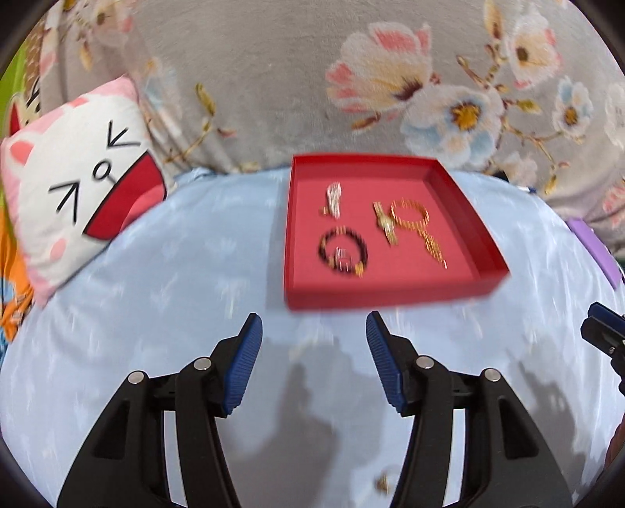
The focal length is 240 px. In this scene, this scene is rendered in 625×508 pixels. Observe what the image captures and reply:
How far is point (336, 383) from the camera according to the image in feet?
0.575

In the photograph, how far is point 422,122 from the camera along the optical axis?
35.8 centimetres

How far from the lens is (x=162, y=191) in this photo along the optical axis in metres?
0.365

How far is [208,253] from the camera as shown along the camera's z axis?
0.289m

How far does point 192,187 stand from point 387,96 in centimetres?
37.8

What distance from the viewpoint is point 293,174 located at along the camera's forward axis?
1.064 feet

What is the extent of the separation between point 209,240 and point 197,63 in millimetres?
311

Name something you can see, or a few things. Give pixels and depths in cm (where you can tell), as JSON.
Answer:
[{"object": "pearl bracelet", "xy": [334, 199]}, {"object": "black bead bracelet", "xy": [344, 252]}, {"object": "gold chain", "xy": [436, 248]}, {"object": "gold bangle", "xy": [410, 213]}, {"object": "red tray", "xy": [391, 291], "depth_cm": 20.0}, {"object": "gold watch", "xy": [385, 223], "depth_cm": 30.2}]

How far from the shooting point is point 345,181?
37.5cm

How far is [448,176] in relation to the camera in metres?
0.314

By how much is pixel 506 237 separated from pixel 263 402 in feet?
1.330

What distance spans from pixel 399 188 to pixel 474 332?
250mm

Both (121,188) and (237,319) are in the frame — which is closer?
(237,319)

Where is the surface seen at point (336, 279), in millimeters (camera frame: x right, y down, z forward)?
(25, 28, 256)

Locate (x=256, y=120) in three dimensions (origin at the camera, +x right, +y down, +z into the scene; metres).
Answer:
(-0.101, -0.239, 0.377)

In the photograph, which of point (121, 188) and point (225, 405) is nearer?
point (225, 405)

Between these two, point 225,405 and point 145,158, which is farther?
point 145,158

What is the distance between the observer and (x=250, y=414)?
15.4 cm
